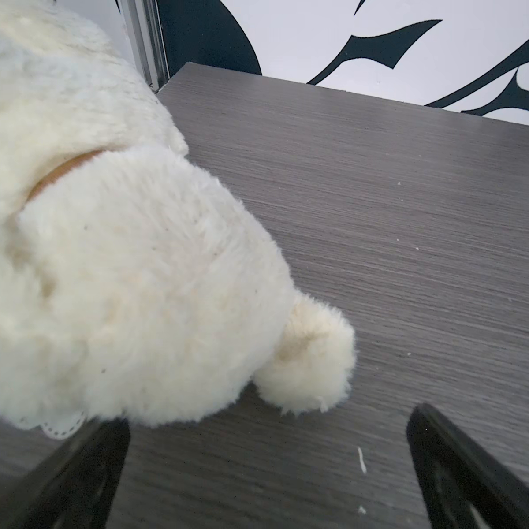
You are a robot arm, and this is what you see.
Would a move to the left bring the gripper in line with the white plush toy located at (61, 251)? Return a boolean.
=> true
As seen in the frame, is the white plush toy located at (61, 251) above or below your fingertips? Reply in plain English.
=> In the frame, the white plush toy located at (61, 251) is above the fingertips.
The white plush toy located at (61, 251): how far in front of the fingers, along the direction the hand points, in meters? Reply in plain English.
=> The approach-axis offset between the TCP and the white plush toy located at (61, 251) is 0.015 m.
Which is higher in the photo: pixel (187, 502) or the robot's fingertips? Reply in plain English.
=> The robot's fingertips are higher in the photo.
